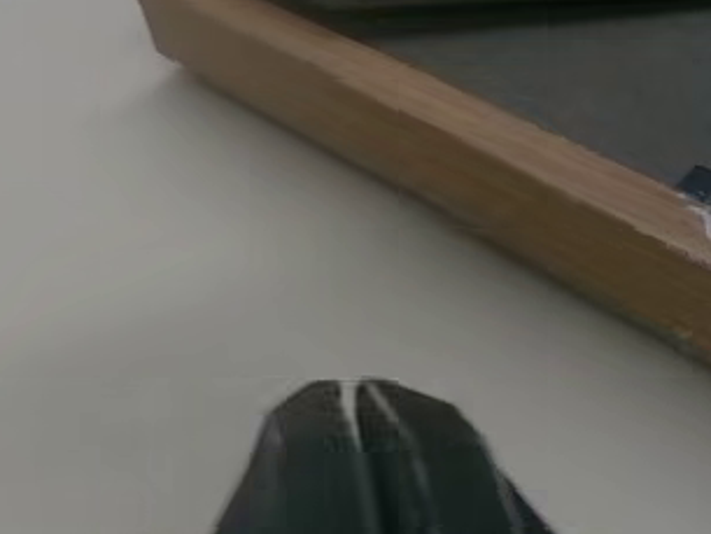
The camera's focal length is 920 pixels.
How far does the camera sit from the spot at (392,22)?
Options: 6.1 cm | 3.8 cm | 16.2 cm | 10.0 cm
16.2 cm
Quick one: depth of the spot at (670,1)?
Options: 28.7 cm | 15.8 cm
15.8 cm
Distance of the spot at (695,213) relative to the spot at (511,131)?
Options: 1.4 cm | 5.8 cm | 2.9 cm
2.9 cm
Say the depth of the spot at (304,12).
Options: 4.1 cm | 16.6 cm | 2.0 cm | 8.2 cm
16.6 cm
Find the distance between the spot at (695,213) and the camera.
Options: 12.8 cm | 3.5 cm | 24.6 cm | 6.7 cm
12.8 cm
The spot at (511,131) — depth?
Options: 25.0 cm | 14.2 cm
14.2 cm
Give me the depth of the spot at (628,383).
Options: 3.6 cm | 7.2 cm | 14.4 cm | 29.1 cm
14.4 cm
